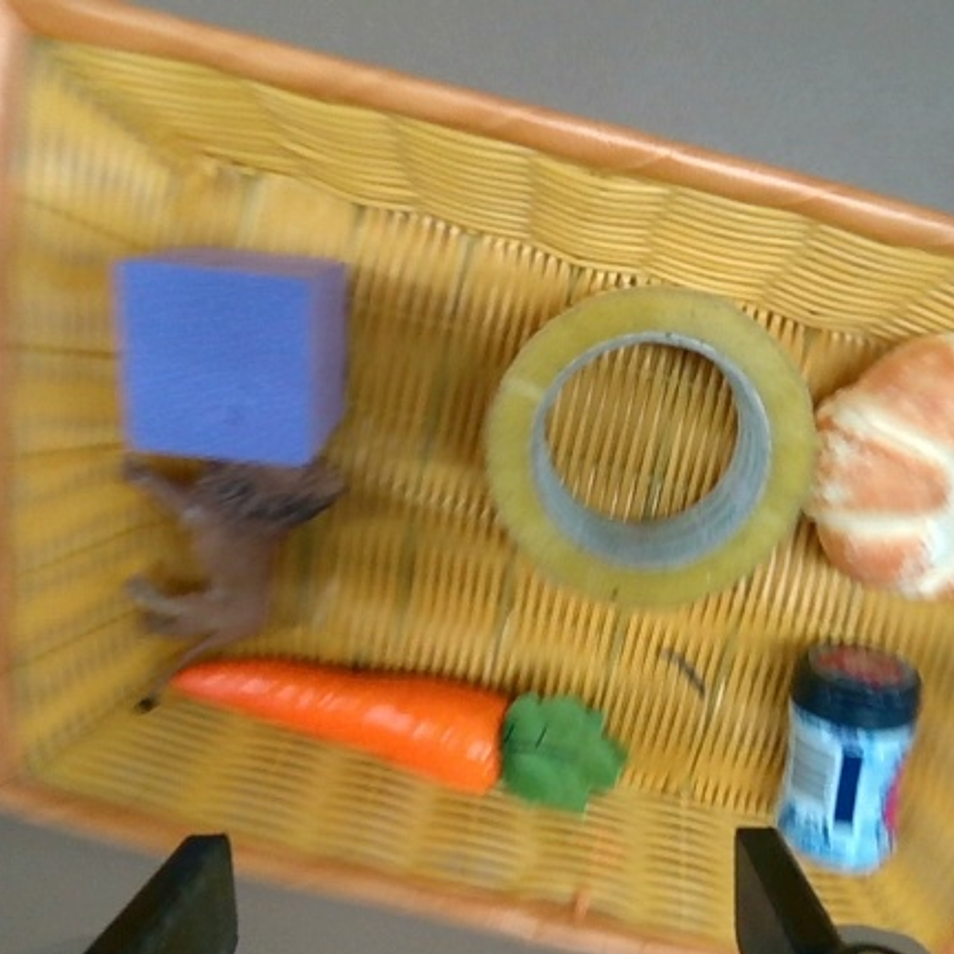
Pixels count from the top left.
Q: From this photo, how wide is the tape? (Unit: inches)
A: About 4.3 inches across.
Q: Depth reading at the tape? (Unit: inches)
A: About 11.3 inches.
